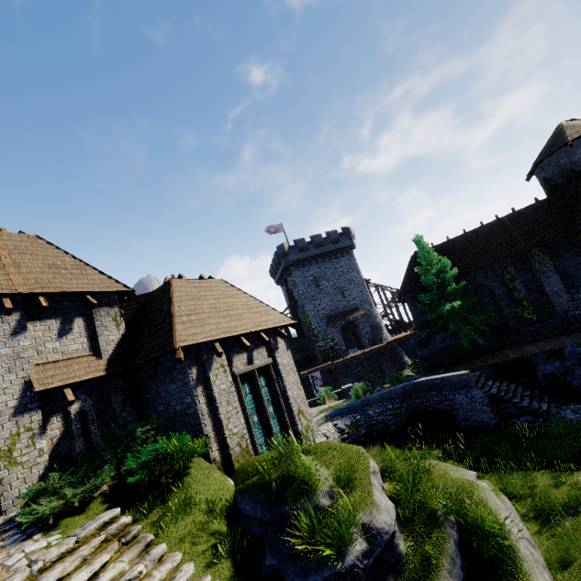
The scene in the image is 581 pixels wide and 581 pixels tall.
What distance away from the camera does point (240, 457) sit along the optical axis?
969 centimetres

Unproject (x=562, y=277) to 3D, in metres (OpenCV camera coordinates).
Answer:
(18.74, -0.85, 20.36)

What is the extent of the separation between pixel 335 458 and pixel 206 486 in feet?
12.3

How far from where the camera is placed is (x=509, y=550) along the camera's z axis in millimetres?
5350

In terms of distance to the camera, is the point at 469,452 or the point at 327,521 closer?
the point at 327,521

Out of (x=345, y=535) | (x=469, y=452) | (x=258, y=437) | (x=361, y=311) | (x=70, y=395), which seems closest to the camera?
(x=345, y=535)

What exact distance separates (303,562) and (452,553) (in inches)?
110

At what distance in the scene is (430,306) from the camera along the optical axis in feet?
73.6

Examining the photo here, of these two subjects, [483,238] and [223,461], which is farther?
[483,238]

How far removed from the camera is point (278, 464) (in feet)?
24.8

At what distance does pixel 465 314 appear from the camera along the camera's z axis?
20.9 m

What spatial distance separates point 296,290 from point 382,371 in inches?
611

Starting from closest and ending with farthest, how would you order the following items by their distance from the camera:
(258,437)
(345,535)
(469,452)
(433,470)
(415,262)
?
1. (345,535)
2. (433,470)
3. (258,437)
4. (469,452)
5. (415,262)

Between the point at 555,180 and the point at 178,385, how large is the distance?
2827cm

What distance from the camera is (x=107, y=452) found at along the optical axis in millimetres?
8272

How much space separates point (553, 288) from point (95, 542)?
27.0 metres

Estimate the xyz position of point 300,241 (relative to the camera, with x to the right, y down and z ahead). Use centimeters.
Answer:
(140, -668, 4081)

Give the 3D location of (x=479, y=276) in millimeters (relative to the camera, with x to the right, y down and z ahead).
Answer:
(14714, -1027, 22933)

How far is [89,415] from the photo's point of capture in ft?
30.9

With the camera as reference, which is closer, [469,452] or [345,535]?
[345,535]

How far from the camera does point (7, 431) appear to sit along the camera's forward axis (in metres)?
7.81

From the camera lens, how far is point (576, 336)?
17399mm

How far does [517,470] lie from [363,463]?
804 cm
